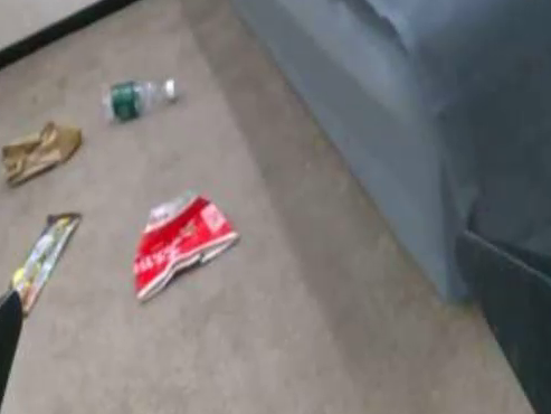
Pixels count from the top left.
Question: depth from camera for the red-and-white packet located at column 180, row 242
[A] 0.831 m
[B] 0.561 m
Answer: [A]

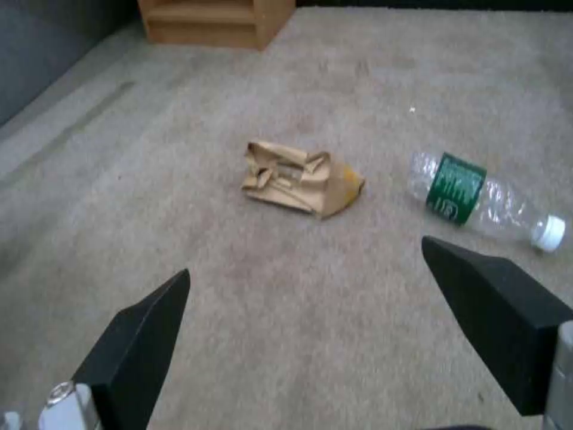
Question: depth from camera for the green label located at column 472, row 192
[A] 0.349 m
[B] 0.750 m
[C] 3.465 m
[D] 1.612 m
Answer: [A]

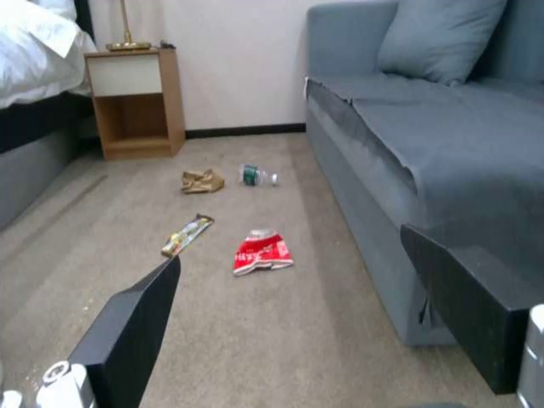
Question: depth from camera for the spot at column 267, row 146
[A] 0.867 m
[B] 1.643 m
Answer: [B]

